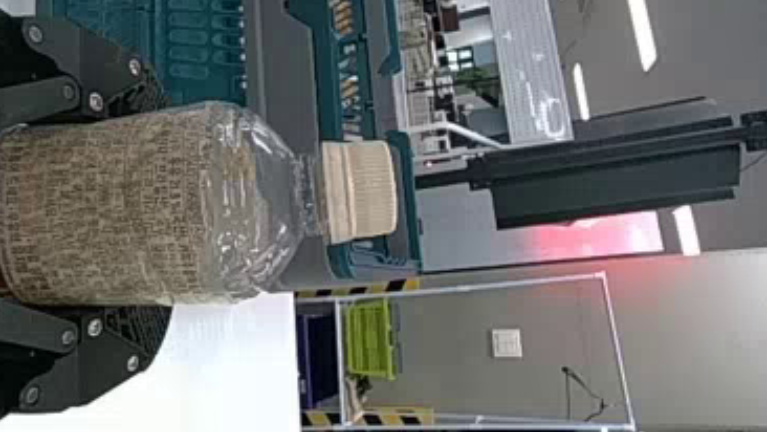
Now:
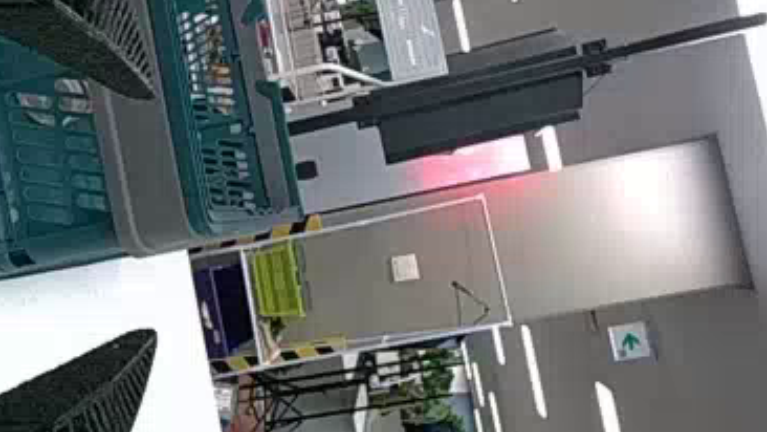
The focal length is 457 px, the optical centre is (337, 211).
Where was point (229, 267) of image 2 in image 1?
[322, 317]
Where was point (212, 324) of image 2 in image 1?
[300, 372]
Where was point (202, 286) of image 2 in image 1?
[298, 332]
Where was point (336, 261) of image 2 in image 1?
[432, 325]
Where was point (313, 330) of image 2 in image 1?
[399, 396]
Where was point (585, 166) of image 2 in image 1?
[731, 254]
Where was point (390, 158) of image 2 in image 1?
[502, 223]
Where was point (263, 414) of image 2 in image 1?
out of view
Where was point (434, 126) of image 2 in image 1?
[555, 194]
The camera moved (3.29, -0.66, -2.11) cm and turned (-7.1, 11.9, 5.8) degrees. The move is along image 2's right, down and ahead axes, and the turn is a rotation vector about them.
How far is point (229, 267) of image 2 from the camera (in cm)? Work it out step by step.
In image 1: (322, 317)
Lens distortion: small
Corrected for the turn = (322, 317) rotated by (7.1, -11.9, -5.8) degrees = (234, 266)
Disparity in x = 234 − 229 = 5 px, too small to triangulate
Estimated depth ≈ 207.1 cm
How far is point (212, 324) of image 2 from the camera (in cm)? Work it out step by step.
In image 1: (300, 372)
Lens distortion: small
Corrected for the turn = (300, 372) rotated by (7.1, -11.9, -5.8) degrees = (219, 323)
Disparity in x = 219 − 212 = 7 px, too small to triangulate
Estimated depth ≈ 183.2 cm
